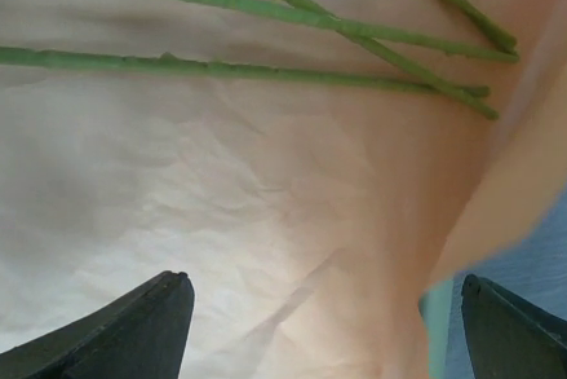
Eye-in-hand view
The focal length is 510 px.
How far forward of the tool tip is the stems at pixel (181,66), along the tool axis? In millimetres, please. 66
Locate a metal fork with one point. No metal fork visible.
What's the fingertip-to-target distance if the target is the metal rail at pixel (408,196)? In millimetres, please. No metal rail in view.
